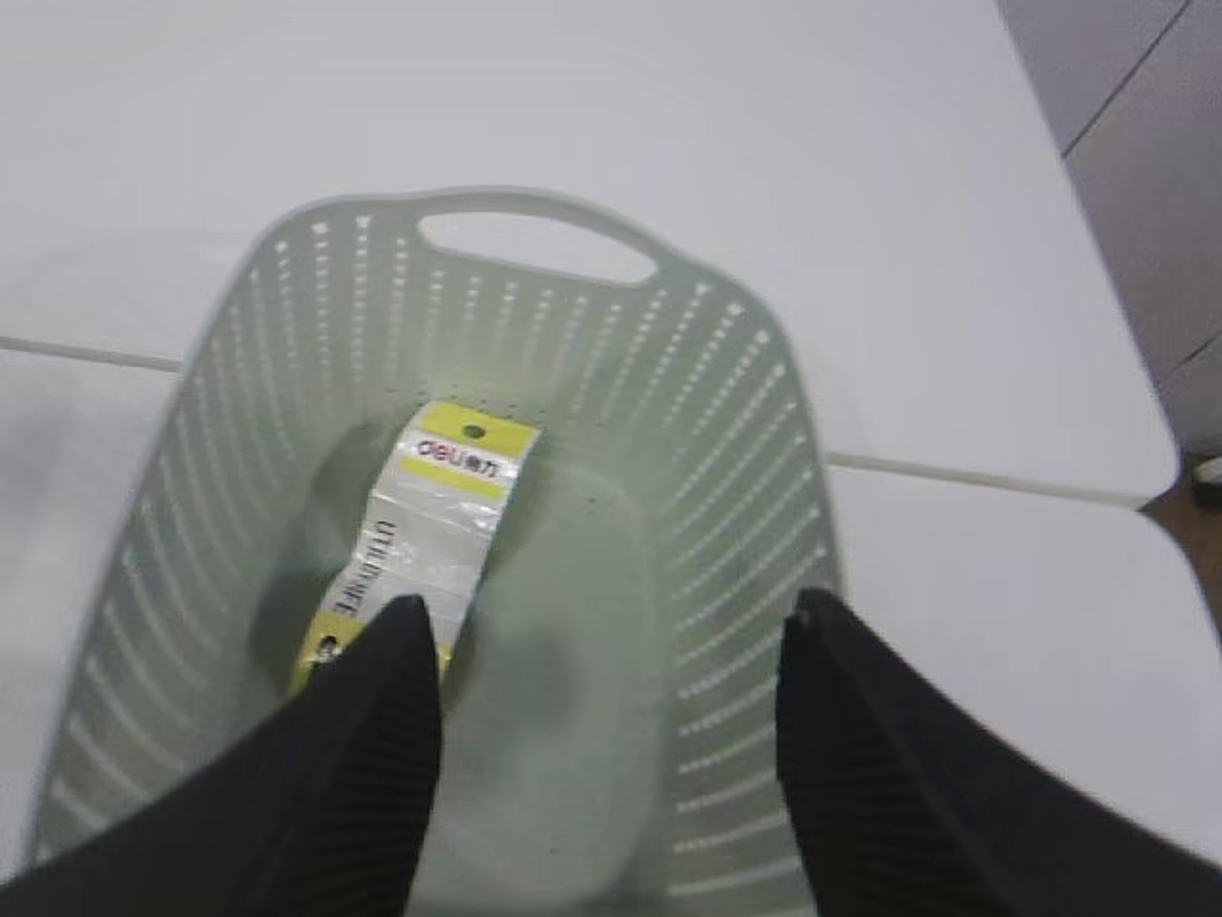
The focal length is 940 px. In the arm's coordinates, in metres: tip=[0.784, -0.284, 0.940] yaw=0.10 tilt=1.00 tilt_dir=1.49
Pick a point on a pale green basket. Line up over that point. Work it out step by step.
Pale green basket: pixel (747, 442)
Going straight down, the gripper lands at: (436, 822)
Gap right in the image ≈ 0.071 m
Gap up in the image ≈ 0.089 m
Image right, in the arm's axes = (cos(yaw), sin(yaw)) = (cos(0.10), sin(0.10)) = (0.995, 0.100)
Image up, in the arm's axes = (-sin(yaw), cos(yaw)) = (-0.100, 0.995)
Move = gap right * image right + gap up * image up = 0.071 * (0.995, 0.100) + 0.089 * (-0.100, 0.995) = (0.062, 0.096) m
Target = tip + move = (0.784, -0.284) + (0.062, 0.096) = (0.846, -0.188) m
Distance to move = sqrt(0.062^2 + 0.096^2) = 0.114 m
Lined up before the move (within 0.02 m)? 0.114 >= 0.02, so no
